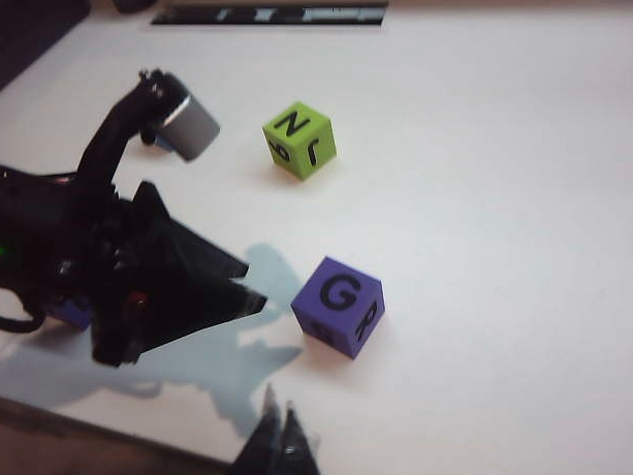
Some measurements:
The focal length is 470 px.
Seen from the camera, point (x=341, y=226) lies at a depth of four hundred fifty-one millimetres.
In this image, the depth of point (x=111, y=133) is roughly two hundred twenty-six millimetres.
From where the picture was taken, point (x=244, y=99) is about five hundred ninety-five millimetres away.
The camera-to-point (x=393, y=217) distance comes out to four hundred forty-seven millimetres.
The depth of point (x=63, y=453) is three hundred eighty-eight millimetres.
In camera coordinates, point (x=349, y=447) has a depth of three hundred thirty-five millimetres.
